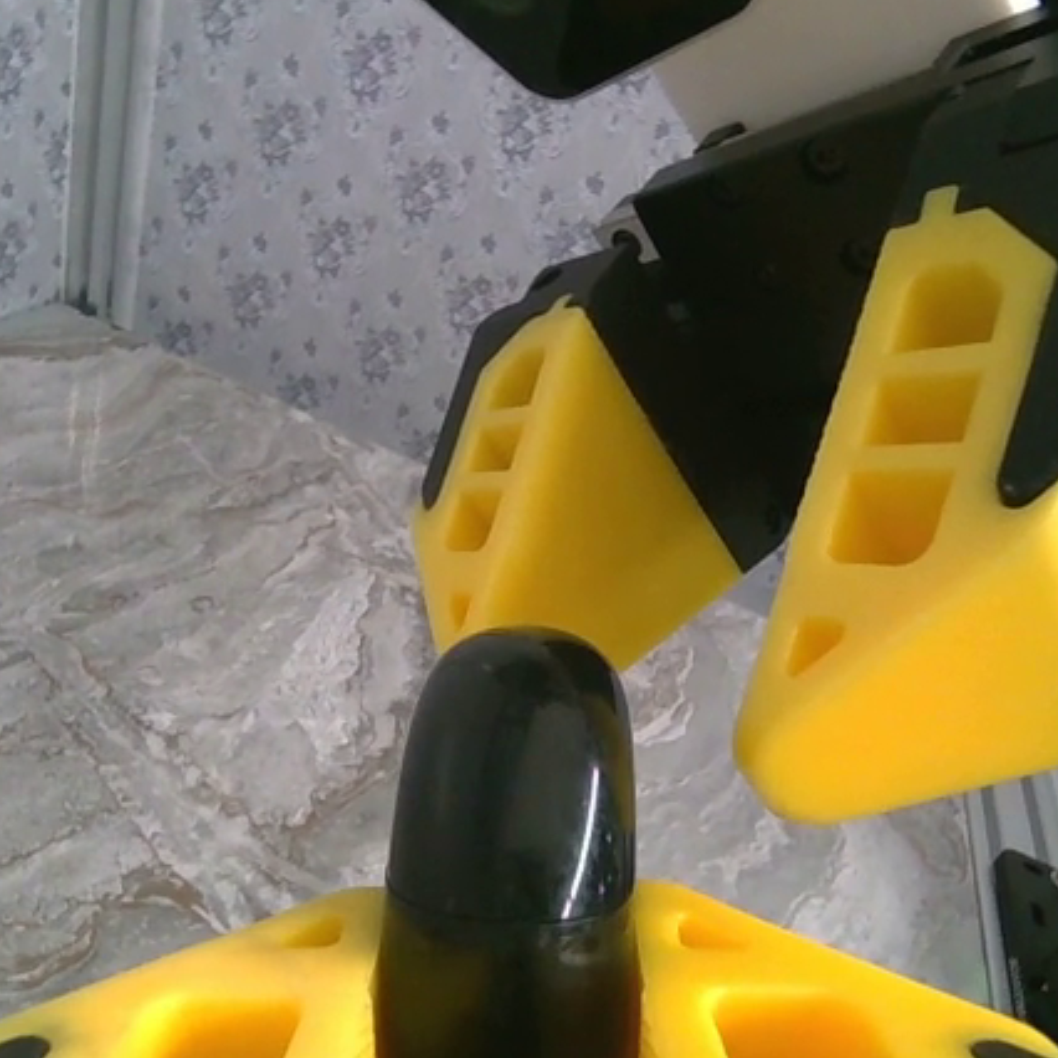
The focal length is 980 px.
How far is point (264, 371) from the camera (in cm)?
80.6
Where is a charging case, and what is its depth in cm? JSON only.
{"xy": [510, 828], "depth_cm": 7.3}
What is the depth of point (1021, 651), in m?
0.089
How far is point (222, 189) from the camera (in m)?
0.744
